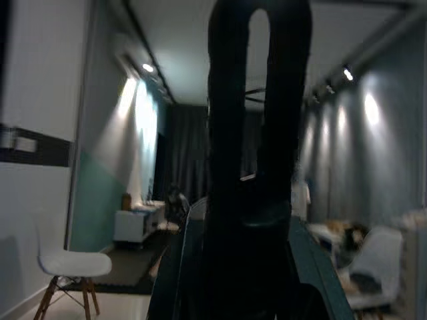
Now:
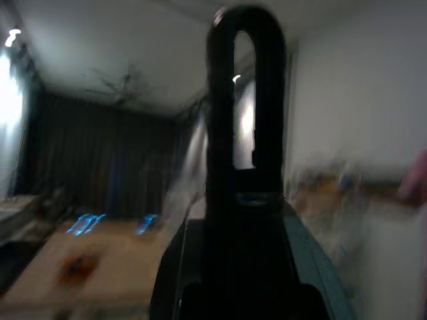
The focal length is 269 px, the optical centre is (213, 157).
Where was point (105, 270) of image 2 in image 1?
hidden
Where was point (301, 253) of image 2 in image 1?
on the gripper
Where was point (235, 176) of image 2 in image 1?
on the gripper
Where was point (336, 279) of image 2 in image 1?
on the gripper
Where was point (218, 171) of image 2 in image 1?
on the gripper
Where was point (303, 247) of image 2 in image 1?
on the gripper
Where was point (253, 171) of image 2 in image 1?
on the gripper
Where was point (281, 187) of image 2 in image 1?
on the gripper
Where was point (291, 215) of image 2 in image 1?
on the gripper
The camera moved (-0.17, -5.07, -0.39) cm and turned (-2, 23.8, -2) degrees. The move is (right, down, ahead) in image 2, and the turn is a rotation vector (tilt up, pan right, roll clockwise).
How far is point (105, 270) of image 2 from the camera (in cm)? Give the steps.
In image 1: hidden, so can't triangulate
Depth by eye ≈ 107.7 cm
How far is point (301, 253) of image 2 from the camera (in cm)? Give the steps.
In image 1: it moves with the camera, so can't triangulate
Depth by eye ≈ 7.1 cm
